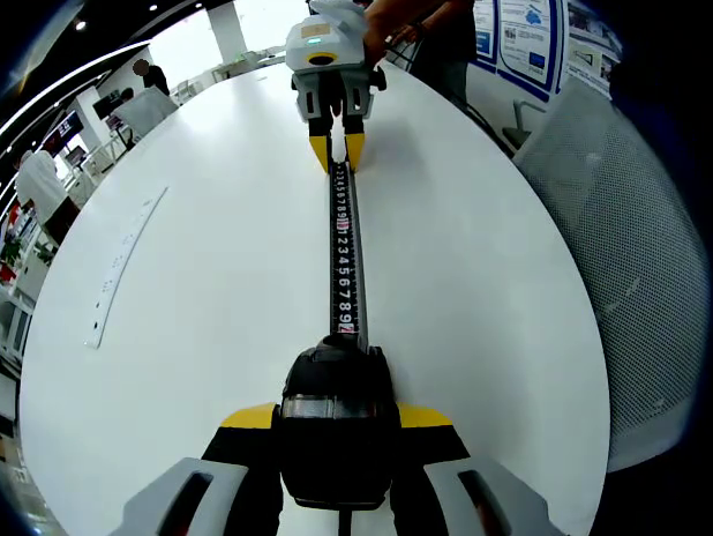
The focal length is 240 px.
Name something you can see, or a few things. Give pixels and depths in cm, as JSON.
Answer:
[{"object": "black tape measure case", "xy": [337, 425], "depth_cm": 7.3}]

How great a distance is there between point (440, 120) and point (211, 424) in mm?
525

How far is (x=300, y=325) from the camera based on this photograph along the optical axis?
17.7cm

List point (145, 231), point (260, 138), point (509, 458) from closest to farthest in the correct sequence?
point (509, 458) → point (145, 231) → point (260, 138)

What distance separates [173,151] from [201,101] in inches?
26.09

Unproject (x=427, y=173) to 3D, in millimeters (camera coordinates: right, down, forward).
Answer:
(86, -114, 273)

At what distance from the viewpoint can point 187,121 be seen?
22.63 inches

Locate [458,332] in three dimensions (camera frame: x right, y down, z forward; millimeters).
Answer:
(76, 46, 167)

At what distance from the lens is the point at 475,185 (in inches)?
10.29

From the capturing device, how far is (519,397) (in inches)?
5.27

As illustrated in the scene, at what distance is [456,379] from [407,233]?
13.2 cm

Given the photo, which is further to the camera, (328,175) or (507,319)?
(328,175)

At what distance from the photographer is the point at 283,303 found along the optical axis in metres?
0.189

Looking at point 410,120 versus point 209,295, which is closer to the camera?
point 209,295

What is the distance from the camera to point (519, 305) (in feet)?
0.574

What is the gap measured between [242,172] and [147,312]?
0.224 meters

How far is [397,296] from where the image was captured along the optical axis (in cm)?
18.7

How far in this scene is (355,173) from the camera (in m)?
0.277
